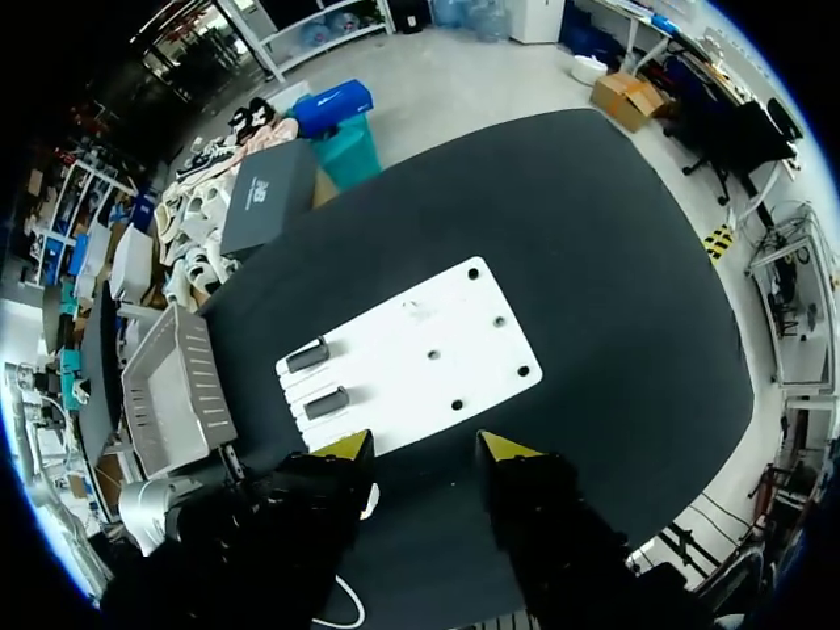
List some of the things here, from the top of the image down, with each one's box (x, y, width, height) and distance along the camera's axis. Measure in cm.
blue container: [293, 80, 80, 58]; 82.5 cm
teal bin: [312, 114, 70, 78]; 96.6 cm
white shoe: [196, 173, 39, 55]; 62.0 cm
white shoe: [205, 230, 35, 54]; 62.3 cm
white shoe: [184, 247, 35, 48]; 60.6 cm
white board with holes: [276, 257, 266, 198]; 30.2 cm

